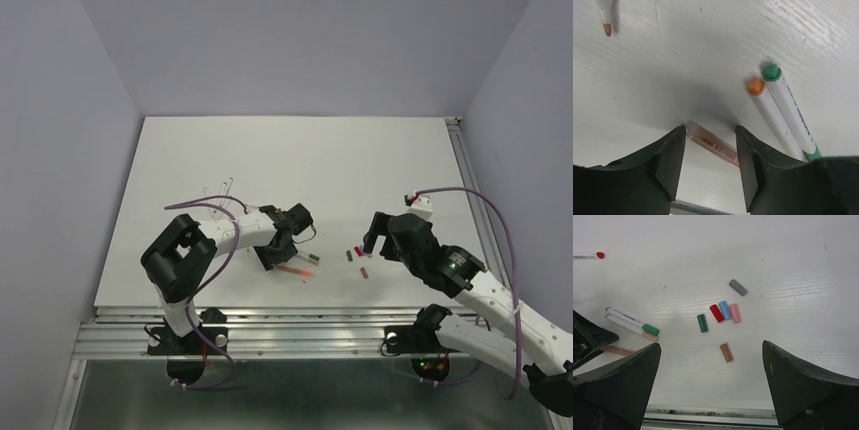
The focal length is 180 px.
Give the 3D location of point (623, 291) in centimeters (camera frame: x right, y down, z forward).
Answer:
(-18.5, -6.3, 34.5)

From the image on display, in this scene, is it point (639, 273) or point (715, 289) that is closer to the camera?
point (715, 289)

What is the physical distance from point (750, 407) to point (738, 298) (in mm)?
180

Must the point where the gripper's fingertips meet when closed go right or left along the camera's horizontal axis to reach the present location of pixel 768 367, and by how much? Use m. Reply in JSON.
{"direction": "right", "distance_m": 0.044}

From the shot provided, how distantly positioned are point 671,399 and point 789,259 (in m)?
0.310

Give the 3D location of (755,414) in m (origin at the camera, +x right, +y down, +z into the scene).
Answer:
(0.064, 0.152, 0.295)

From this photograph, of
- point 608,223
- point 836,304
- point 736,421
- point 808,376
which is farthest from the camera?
point 608,223

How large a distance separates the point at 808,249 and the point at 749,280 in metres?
0.099

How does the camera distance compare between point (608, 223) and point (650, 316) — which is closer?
point (650, 316)

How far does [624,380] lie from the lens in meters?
0.093

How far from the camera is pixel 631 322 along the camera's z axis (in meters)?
0.333

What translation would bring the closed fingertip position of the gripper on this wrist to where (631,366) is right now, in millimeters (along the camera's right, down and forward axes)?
(-43, 5, -49)

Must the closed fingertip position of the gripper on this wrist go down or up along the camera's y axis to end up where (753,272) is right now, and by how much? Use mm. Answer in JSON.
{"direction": "up", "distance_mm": 102}

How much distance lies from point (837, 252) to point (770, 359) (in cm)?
23.0

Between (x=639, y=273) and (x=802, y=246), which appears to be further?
(x=639, y=273)

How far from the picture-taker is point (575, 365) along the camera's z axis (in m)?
0.283

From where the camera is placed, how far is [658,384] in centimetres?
32.7

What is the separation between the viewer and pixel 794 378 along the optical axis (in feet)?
0.285

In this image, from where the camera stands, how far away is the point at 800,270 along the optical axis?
0.268 m

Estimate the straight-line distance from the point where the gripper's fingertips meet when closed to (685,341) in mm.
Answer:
172

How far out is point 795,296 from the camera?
270mm

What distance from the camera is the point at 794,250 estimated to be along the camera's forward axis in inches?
10.64

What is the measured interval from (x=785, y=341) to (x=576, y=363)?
326 millimetres

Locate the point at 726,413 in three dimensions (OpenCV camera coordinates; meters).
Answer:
(0.017, 0.160, 0.314)

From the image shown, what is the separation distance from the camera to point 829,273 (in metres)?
0.258

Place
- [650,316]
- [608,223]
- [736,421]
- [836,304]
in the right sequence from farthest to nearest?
[608,223] → [650,316] → [736,421] → [836,304]

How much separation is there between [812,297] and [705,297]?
0.554 feet
